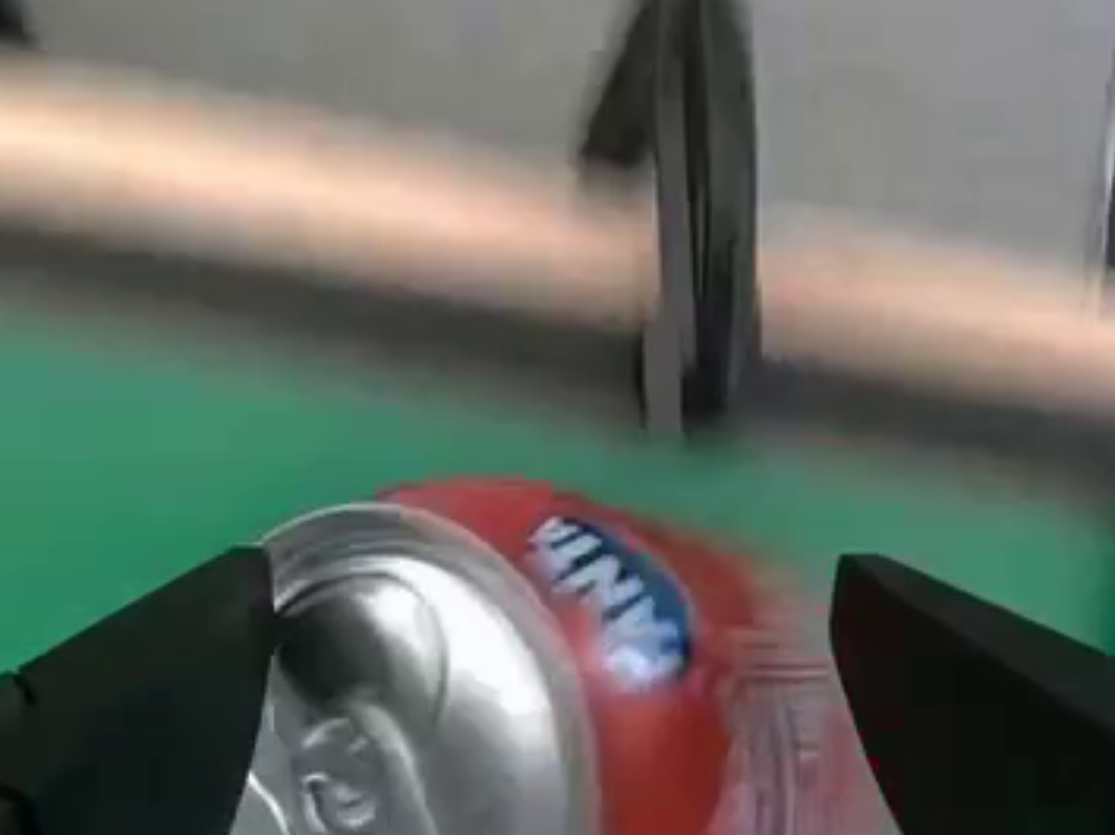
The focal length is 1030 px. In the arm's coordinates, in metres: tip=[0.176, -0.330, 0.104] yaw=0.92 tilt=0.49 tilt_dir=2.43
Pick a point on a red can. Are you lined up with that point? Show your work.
Red can: at (499, 748)
Going straight down, the gripper lands at: (493, 575)
Error right in the picture ~ -0.005 m
Error up in the picture ~ -0.019 m
Picture right, in the arm's axes = (cos(yaw), sin(yaw)) = (cos(0.92), sin(0.92)) = (0.606, 0.796)
Picture up, in the arm's axes = (-sin(yaw), cos(yaw)) = (-0.796, 0.606)
Move = error right * picture right + error up * picture up = -0.005 * (0.606, 0.796) + (-0.019) * (-0.796, 0.606) = (0.012, -0.015) m
New position = tip + move = (0.176, -0.330) + (0.012, -0.015) = (0.188, -0.345) m
Length of the move = sqrt(0.012**2 + (-0.015)**2) = 0.019 m
Lined up (within 0.02 m)? 0.019 < 0.02, so yes
